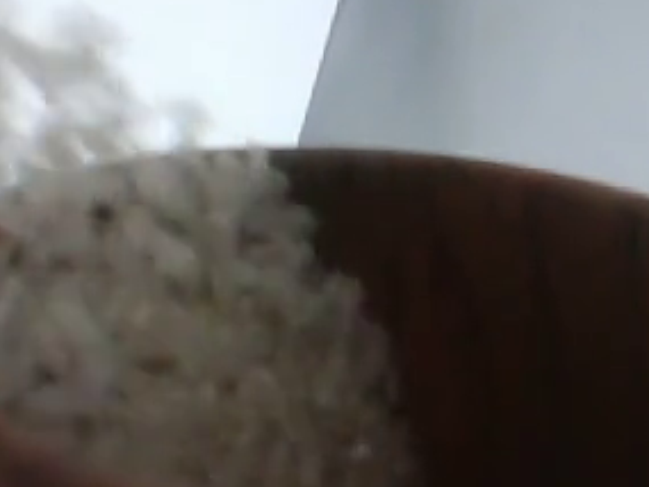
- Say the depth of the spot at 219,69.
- Roughly 0.360 m
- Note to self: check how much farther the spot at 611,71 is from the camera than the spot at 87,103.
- Roughly 0.108 m
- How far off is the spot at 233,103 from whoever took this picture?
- Roughly 0.377 m
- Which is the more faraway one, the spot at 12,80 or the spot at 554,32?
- The spot at 554,32
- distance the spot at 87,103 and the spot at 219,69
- Roughly 0.062 m
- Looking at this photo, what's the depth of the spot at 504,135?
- Roughly 0.446 m
